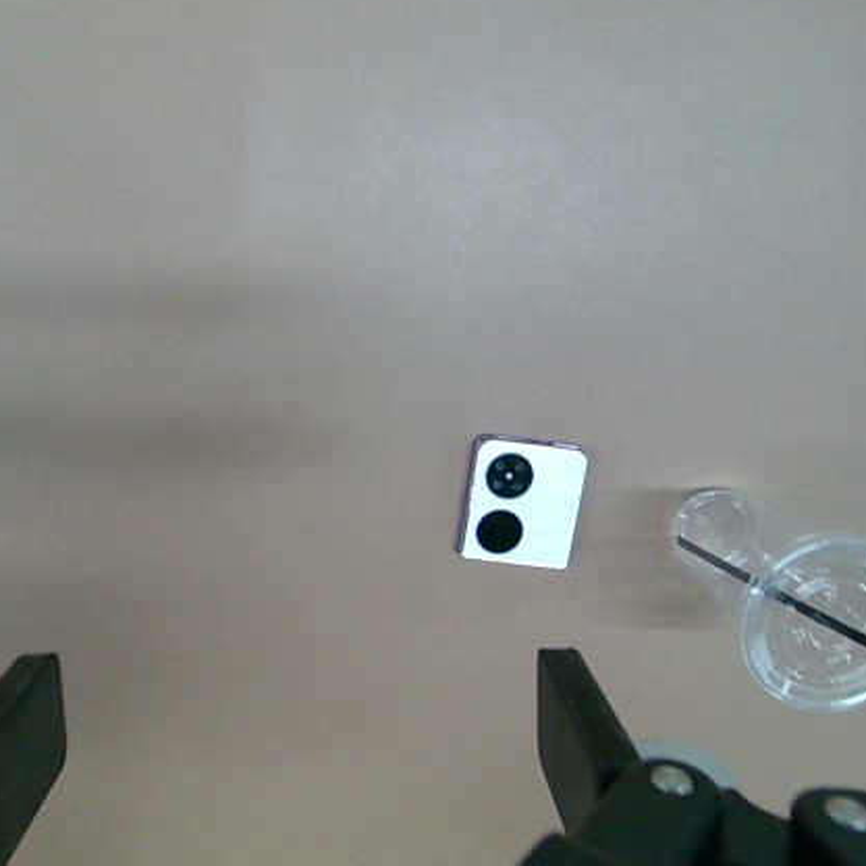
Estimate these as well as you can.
Looking down from my wrist, is the phone at <538, 505> off to my left?
a) No
b) Yes
Answer:
a) No
The phone at <538, 505>: how far in front of the fingers, along the direction the hand points?
a) 169 millimetres
b) 77 millimetres
c) 368 millimetres
Answer:
c) 368 millimetres
